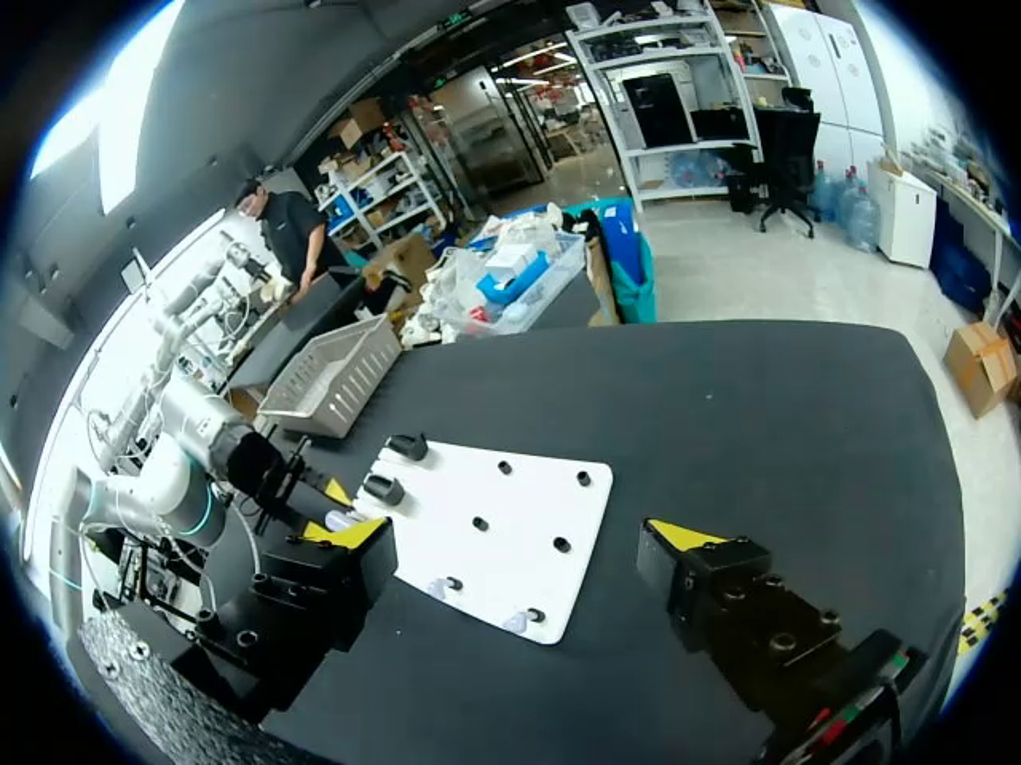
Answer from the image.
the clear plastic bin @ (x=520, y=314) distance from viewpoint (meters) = 0.70
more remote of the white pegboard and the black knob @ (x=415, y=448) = black knob
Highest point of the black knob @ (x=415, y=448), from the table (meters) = 0.04
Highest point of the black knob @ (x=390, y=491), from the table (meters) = 0.04
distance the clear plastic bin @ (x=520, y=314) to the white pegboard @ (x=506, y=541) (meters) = 0.53
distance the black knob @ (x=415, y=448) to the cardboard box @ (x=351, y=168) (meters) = 4.09
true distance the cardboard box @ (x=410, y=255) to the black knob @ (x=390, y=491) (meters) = 2.83
